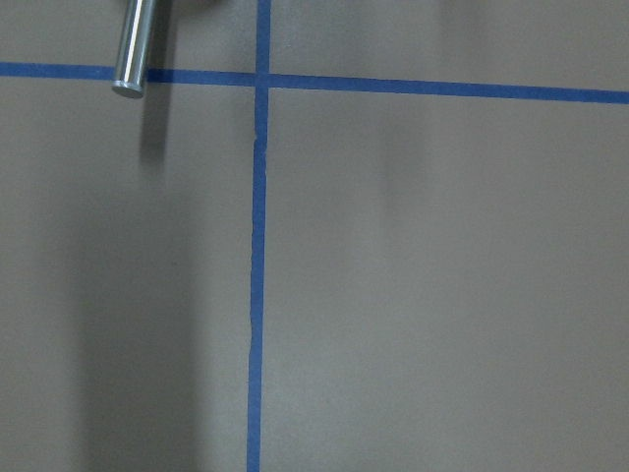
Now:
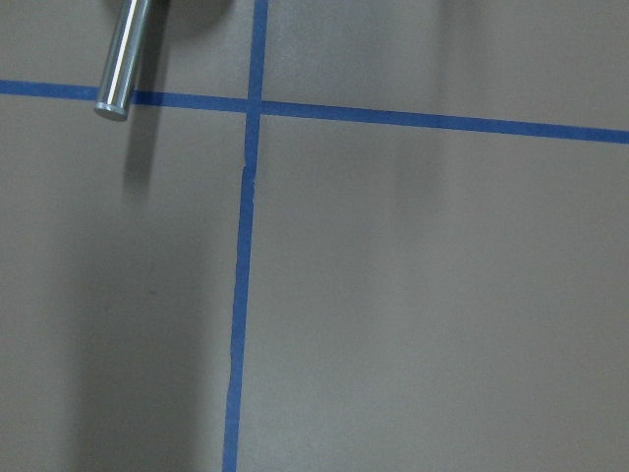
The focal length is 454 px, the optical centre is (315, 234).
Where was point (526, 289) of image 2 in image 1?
[529, 248]
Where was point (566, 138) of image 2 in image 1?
[565, 100]
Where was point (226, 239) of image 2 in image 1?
[241, 210]
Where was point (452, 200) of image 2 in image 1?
[457, 164]
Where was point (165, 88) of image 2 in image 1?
[175, 65]
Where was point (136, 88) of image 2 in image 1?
[148, 66]
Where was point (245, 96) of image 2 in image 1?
[253, 71]
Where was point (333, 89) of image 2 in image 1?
[339, 60]
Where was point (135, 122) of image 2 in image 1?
[147, 99]
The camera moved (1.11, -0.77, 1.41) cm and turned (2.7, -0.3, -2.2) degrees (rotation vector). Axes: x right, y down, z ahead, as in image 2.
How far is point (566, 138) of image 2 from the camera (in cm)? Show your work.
Match in image 1: (565, 100)
Lens distortion: small
With the camera's turn undone = (565, 100) rotated by (-2.7, 0.3, 2.2) degrees = (570, 132)
Disparity in y = 132 - 138 = -6 px, too small to triangulate
Depth ≈ 34.4 cm
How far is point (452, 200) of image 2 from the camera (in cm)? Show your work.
Match in image 1: (457, 164)
Lens distortion: small
With the camera's turn undone = (457, 164) rotated by (-2.7, 0.3, 2.2) degrees = (461, 191)
Disparity in x = 461 - 452 = 9 px, too small to triangulate
Depth ≈ 33.7 cm
